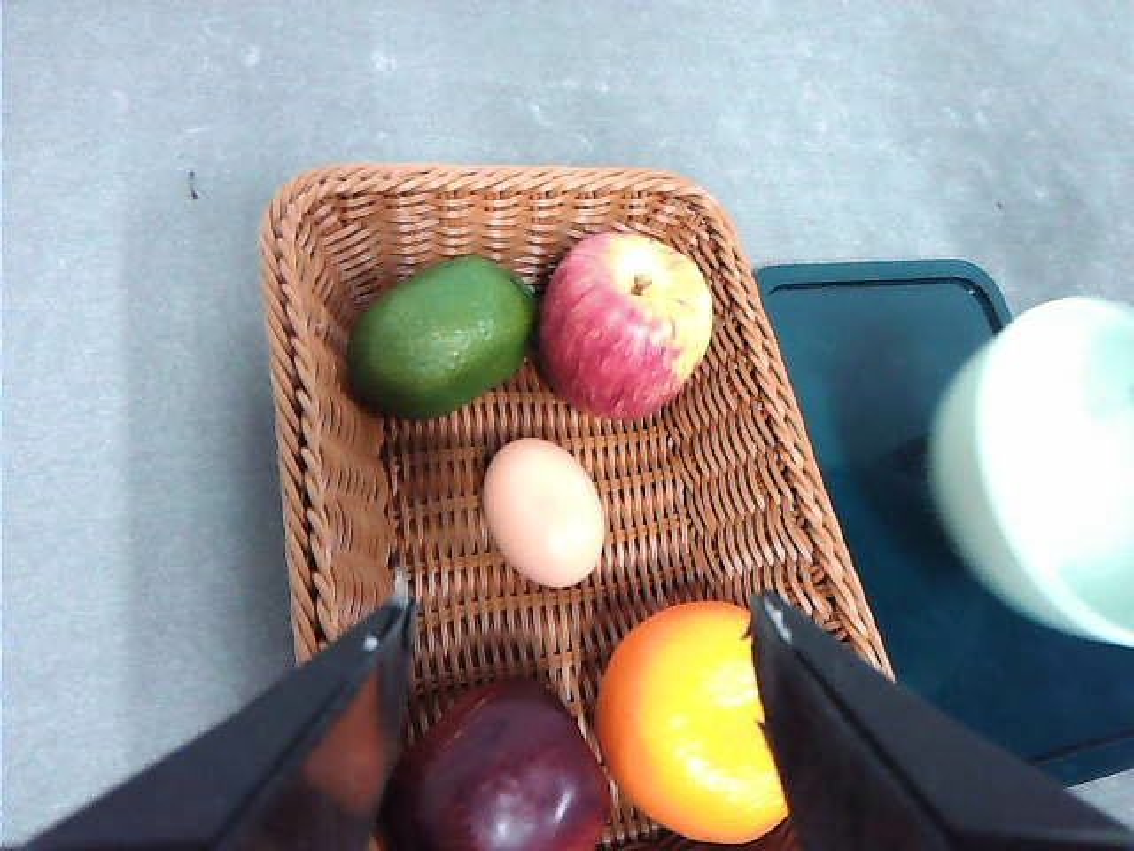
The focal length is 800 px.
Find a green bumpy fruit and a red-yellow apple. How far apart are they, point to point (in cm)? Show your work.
Green bumpy fruit: pixel (447, 335), depth ~ 30.2 cm
Red-yellow apple: pixel (628, 302), depth ~ 30.8 cm
Difference in the image plane ~ 6.9 cm
Depth difference = 30.8 - 30.2 = 0.6 cm
Straight-line distance = sqrt(difference in the image plane**2 + depth difference**2) = sqrt(6.9**2 + 0.6**2) = 6.9 cm
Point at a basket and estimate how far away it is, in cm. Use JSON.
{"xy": [711, 486], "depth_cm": 34.9}
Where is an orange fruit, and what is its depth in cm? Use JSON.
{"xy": [679, 717], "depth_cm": 26.1}
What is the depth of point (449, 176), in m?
0.33
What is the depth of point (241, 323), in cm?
35.4
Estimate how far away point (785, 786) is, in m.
0.11
